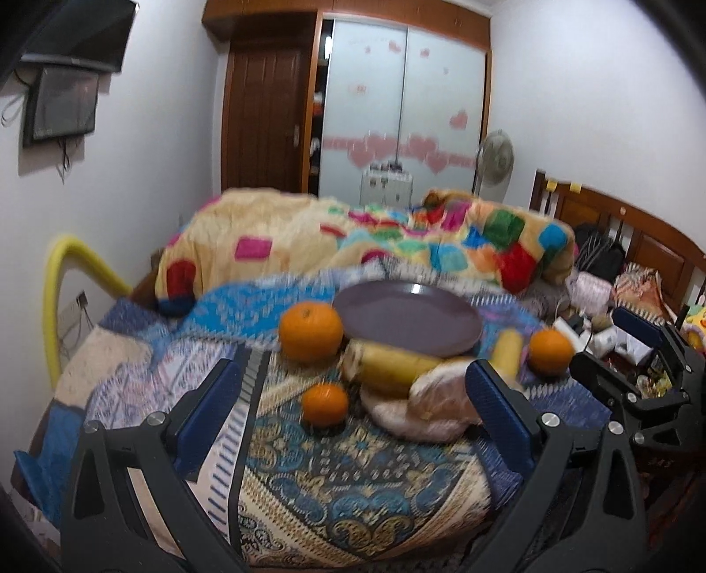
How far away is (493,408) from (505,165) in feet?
6.858

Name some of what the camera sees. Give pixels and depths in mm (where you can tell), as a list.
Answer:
- colourful quilt (362,238): 655 mm
- yellow tube (51,286)
- purple plate (407,319): 347 mm
- peeled pomelo segment (435,399): 182 mm

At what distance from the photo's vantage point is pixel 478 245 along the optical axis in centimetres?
78.2

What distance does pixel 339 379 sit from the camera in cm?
25.3

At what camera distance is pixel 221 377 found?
9.0cm

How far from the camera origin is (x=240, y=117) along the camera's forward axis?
2.163 m

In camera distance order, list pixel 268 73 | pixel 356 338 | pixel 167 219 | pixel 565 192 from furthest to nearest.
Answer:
pixel 268 73 > pixel 167 219 > pixel 565 192 > pixel 356 338

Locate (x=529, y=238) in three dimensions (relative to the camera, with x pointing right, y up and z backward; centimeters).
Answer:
(51.5, 13.6, -66.9)

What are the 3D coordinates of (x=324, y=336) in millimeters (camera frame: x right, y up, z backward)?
(-28, -50, -253)

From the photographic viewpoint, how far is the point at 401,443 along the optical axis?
7.28 inches

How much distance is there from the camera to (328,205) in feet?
3.407

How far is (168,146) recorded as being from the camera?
141.2 centimetres

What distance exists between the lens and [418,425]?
0.599 feet

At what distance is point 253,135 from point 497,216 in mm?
2443

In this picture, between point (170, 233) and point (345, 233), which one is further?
point (170, 233)

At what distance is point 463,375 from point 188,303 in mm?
660

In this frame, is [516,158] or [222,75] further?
[222,75]

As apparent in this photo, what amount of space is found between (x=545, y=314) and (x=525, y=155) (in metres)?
1.477
